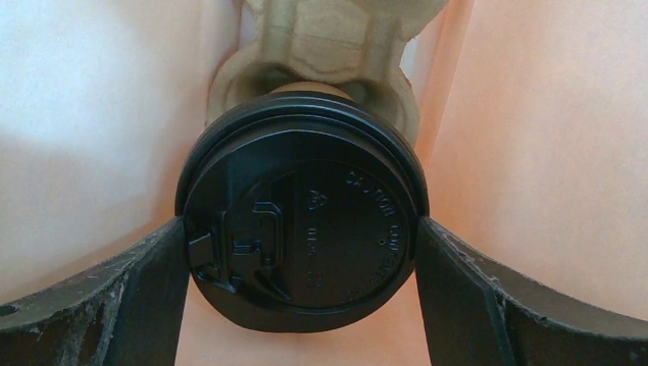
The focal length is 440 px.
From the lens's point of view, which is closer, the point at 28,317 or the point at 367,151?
the point at 28,317

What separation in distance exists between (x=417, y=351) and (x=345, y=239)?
8.9 cm

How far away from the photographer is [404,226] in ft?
0.44

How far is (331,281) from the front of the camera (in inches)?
5.64

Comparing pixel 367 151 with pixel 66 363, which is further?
pixel 367 151

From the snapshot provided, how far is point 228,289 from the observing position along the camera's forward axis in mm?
140

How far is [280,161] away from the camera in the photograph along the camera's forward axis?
0.12 metres

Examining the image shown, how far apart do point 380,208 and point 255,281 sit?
46 mm

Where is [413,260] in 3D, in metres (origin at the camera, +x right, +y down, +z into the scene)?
(0.029, 0.025, 0.144)

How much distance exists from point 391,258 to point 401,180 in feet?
0.08

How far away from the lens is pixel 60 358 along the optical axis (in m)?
0.07

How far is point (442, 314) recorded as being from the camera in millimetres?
120

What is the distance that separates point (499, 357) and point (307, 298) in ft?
0.24

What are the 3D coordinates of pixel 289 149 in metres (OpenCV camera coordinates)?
(-0.010, -0.009, 0.123)

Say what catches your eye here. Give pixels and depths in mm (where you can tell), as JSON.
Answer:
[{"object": "pulp cup carrier", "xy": [333, 14]}, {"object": "takeout coffee", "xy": [302, 218], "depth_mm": 133}]

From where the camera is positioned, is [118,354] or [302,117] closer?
[118,354]

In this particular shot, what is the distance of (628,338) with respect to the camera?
5.2 cm

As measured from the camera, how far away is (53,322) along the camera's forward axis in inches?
2.69
